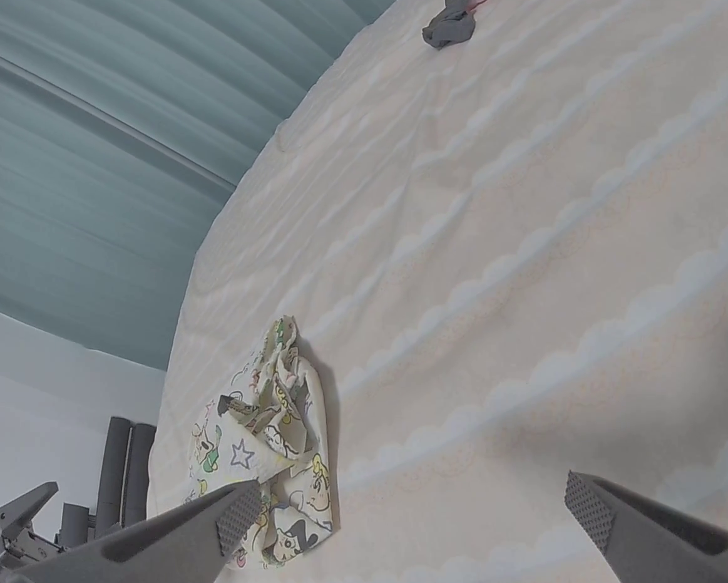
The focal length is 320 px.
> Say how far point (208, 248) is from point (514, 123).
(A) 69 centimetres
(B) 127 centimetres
(B)
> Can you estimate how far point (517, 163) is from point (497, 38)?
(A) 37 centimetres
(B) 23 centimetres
(B)
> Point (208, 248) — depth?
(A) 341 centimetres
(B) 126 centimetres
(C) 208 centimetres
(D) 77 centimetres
(B)
